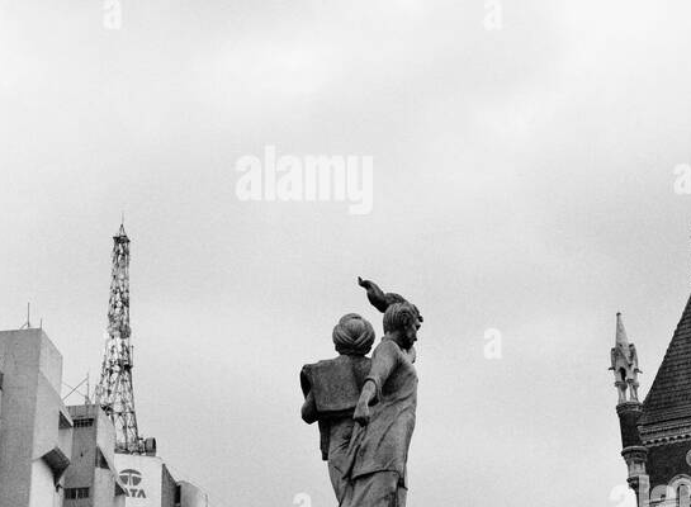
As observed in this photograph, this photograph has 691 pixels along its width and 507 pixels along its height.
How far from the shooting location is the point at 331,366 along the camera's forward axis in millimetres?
12738

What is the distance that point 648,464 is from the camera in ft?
250

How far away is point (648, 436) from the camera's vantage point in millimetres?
76939

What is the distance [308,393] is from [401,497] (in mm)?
1262

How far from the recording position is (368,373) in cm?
1254

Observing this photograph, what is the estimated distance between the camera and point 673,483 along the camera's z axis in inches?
2960

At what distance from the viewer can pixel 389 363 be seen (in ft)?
40.6

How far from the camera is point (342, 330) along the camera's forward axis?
1271 centimetres

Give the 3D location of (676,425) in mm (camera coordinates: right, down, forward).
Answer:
(17064, 8864, 76596)

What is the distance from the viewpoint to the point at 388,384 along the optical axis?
12.5 meters

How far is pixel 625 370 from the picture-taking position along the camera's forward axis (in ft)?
262

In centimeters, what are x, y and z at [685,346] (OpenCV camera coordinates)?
(1843, 506, 8054)

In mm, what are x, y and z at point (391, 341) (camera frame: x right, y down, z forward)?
(388, 751, 12570)
